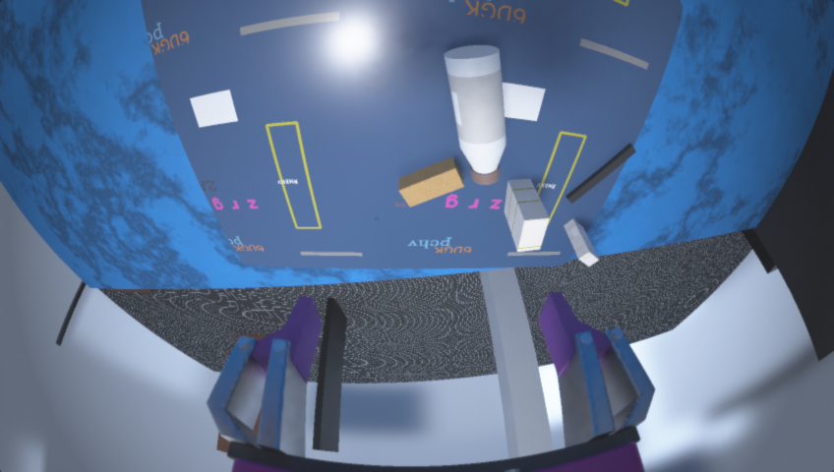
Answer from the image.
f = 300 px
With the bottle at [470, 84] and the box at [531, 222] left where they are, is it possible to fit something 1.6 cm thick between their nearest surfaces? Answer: yes
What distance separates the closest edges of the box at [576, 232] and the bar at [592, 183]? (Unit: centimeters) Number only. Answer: 3.7
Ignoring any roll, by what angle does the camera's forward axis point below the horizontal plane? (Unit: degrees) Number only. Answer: 42
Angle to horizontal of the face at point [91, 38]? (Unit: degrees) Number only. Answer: 0
